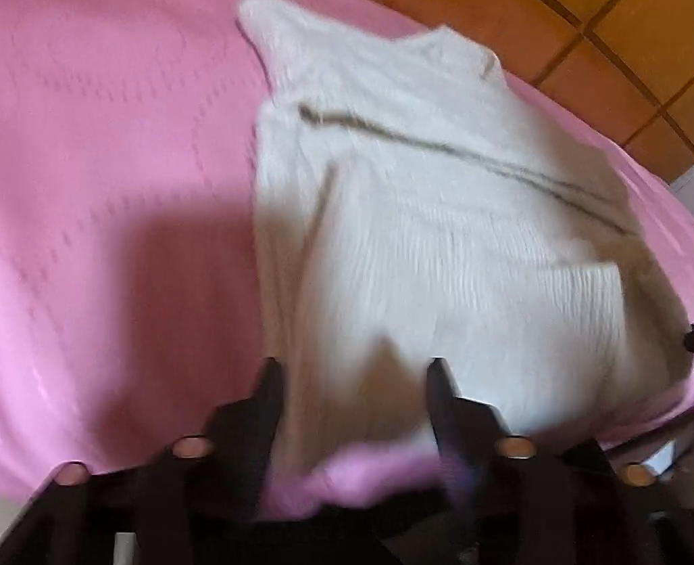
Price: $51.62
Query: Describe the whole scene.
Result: A white garment with a ribbed texture is spread on a pink cloth, with some of it folded over and a dark line running across it. Orange-brown tiles are visible in the top right corner. Dark gripper parts with rounded, copper-coloured spots run along the bottom edge, and the picture is a little blurry.
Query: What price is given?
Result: $51.62
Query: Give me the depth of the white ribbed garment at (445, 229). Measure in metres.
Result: 0.239
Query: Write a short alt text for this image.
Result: A robot gripper's view of a white knit garment on pink fabric.
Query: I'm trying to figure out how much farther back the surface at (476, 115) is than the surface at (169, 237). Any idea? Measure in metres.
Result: 0.151
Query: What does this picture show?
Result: A white knitted garment lies partly folded on a pink cloth, with dark gripper parts in front of it.
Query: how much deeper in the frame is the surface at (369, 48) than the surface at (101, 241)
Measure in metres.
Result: 0.153
